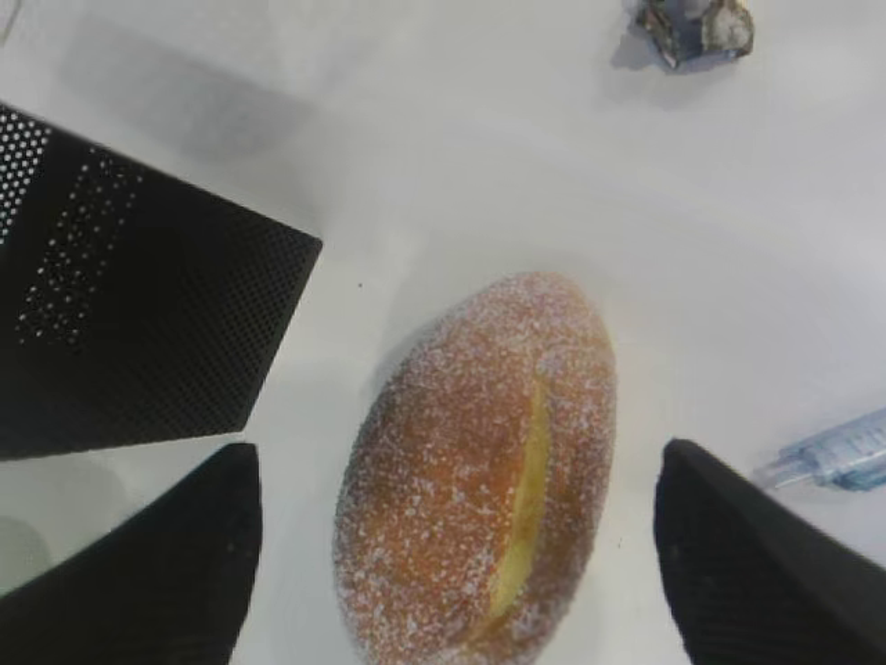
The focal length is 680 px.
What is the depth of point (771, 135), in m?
0.195
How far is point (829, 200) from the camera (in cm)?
18.9
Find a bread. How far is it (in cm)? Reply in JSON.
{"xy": [476, 470], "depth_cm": 14.7}
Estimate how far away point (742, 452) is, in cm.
18.8
